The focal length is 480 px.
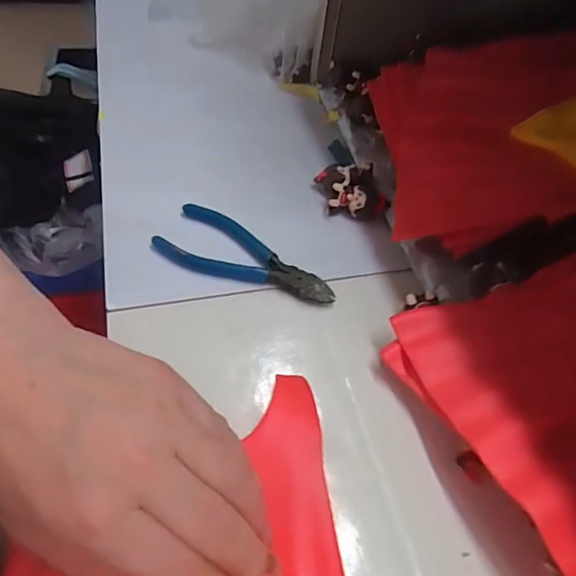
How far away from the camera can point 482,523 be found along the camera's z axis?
239 millimetres

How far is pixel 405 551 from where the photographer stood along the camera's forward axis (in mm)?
229

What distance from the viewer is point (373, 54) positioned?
46.3 centimetres

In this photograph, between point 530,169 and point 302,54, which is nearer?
point 530,169

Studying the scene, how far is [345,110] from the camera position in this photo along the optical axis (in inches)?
17.13

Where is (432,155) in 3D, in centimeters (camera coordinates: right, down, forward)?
(10.5, -9.6, 34.5)

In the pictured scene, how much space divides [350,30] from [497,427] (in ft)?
1.243

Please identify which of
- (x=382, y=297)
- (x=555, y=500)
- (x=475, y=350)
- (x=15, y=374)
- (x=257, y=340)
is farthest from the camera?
(x=382, y=297)

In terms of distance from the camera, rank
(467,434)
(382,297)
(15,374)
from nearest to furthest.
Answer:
1. (15,374)
2. (467,434)
3. (382,297)

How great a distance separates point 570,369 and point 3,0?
2860 millimetres

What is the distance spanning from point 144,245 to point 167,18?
0.351m

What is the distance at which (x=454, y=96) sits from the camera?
0.373m

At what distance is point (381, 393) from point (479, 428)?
0.208 ft

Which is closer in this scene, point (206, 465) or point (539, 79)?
point (206, 465)

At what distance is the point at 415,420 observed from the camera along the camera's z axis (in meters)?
0.272

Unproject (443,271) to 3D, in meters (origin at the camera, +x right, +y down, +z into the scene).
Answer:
(0.106, -0.011, 0.327)

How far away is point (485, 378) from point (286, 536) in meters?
0.128

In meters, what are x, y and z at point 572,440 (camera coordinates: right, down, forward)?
(0.135, 0.072, 0.226)

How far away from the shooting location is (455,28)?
17.58 inches

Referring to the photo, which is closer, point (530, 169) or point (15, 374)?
point (15, 374)

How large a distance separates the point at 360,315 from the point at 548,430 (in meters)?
0.126

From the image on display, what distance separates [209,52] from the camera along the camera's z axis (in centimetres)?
51.4

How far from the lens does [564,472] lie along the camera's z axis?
0.705 ft
